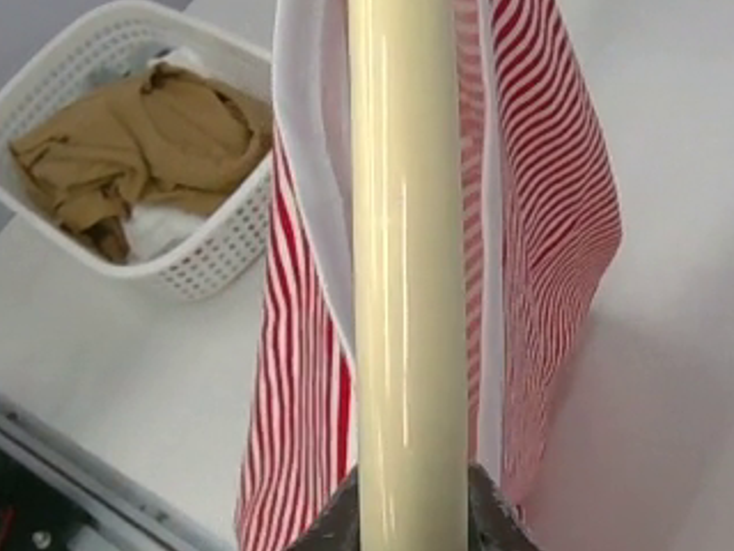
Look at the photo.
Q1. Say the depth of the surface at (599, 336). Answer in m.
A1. ~0.63 m.

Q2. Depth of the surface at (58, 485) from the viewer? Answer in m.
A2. ~0.74 m.

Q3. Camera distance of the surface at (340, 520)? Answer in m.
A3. ~0.11 m.

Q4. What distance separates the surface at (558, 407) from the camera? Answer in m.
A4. ~0.61 m.

